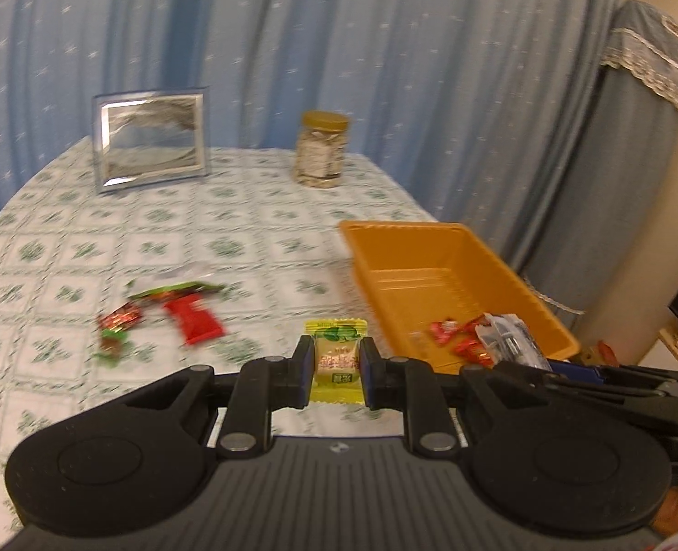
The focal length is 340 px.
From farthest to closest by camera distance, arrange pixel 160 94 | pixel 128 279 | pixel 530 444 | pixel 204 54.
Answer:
1. pixel 204 54
2. pixel 160 94
3. pixel 128 279
4. pixel 530 444

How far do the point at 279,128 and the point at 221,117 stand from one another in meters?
0.176

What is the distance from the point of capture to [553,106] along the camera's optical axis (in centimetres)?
100.3

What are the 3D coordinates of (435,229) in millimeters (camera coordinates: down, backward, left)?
(-66, -482, -140)

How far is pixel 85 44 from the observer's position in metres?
0.500

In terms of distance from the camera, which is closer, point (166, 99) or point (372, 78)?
point (166, 99)

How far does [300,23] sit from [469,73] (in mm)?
515

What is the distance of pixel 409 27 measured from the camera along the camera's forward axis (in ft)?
2.577

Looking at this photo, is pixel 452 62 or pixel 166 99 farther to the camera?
pixel 452 62

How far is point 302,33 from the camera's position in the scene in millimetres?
714

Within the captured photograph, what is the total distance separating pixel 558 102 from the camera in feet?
3.268

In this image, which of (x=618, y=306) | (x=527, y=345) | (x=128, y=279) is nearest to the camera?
(x=527, y=345)

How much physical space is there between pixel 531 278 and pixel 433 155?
727 millimetres

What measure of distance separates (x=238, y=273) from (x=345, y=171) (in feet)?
1.453

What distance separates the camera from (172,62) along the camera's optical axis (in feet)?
2.170

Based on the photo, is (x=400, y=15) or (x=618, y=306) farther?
(x=618, y=306)

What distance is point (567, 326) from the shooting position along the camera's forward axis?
1.285 meters

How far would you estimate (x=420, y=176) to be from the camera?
109.8 centimetres

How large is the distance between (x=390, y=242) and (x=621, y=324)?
149.0 cm

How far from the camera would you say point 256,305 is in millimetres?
381

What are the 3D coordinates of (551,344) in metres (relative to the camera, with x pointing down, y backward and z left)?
(0.083, -0.341, -0.249)

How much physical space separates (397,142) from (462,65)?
333 mm

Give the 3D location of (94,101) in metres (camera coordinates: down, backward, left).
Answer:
(-0.287, -0.410, 0.414)
